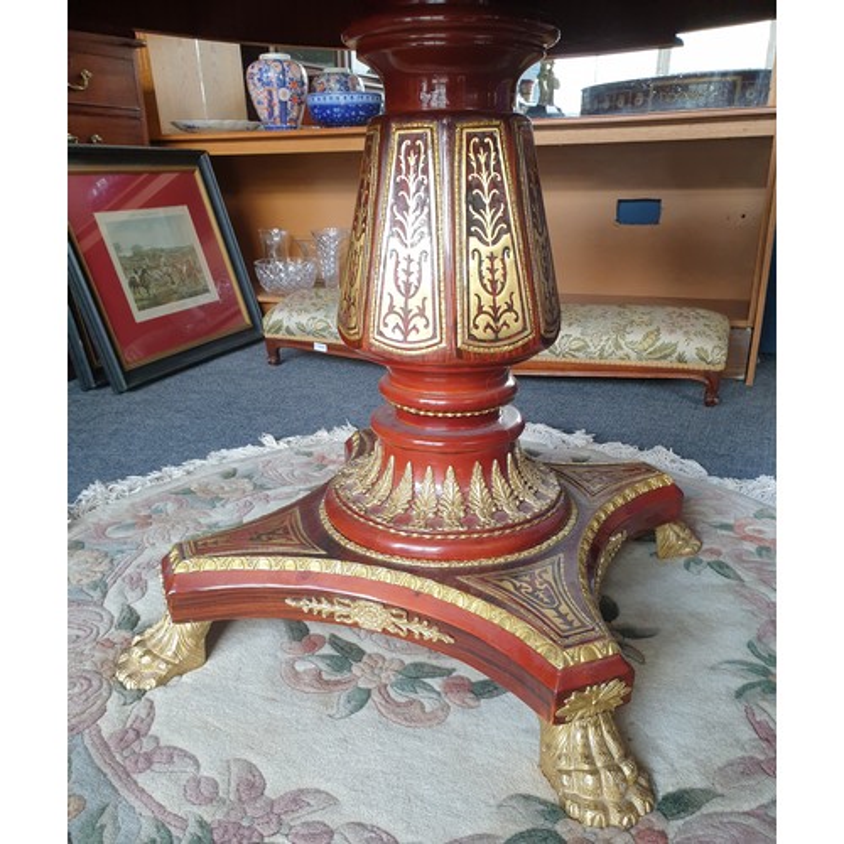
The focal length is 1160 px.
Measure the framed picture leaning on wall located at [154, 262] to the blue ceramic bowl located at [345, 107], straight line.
approx. 0.6 metres
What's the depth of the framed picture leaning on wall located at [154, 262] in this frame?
approx. 2.9 metres
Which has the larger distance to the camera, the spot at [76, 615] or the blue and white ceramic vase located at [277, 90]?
the blue and white ceramic vase located at [277, 90]
